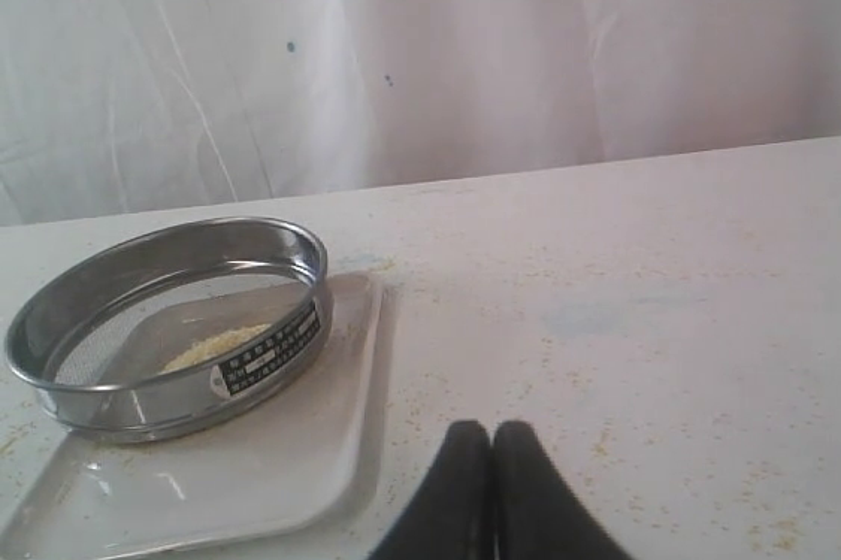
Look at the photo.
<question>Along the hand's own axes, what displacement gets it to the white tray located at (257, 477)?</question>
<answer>0.120 meters to the left, 0.169 meters down, 0.246 meters forward</answer>
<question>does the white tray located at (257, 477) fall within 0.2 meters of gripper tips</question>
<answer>no</answer>
